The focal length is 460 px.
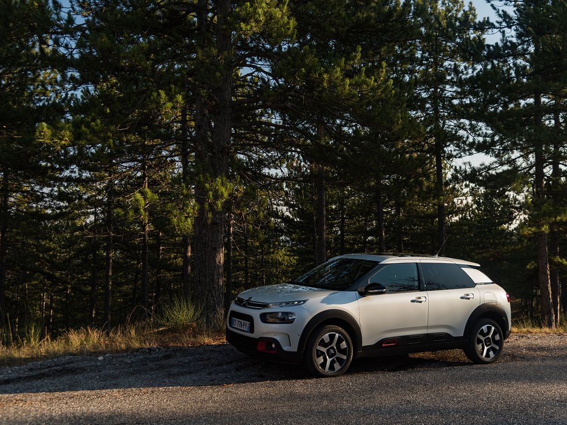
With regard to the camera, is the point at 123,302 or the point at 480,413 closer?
the point at 480,413

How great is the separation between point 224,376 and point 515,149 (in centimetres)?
1571

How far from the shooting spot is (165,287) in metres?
44.0

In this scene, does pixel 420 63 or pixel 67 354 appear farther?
pixel 420 63

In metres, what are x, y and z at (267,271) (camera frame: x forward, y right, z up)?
(43.30, -1.50, -5.57)

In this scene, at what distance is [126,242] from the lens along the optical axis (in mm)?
26480

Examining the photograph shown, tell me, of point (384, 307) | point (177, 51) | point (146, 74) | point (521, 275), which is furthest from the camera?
point (521, 275)

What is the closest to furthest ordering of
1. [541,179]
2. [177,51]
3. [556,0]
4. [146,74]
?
[146,74]
[177,51]
[556,0]
[541,179]

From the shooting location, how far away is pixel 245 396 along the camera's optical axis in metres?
5.46

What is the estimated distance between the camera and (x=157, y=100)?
8459 millimetres

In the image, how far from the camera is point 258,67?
11355 mm

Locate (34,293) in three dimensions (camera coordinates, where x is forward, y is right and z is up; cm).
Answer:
(4386, -2396, -783)

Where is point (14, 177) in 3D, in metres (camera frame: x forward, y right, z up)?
(14.13, -8.34, 1.07)

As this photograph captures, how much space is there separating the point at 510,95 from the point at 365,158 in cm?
1035

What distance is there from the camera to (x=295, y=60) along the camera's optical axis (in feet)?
29.9

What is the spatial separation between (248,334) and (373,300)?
1.89 metres

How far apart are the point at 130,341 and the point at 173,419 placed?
14.3 ft

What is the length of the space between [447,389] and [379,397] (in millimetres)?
1003

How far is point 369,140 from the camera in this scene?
1068 cm

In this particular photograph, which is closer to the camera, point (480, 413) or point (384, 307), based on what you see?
point (480, 413)

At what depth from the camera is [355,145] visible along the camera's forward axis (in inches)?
427

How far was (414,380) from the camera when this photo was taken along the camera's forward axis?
20.3ft

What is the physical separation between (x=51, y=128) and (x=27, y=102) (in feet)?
17.1
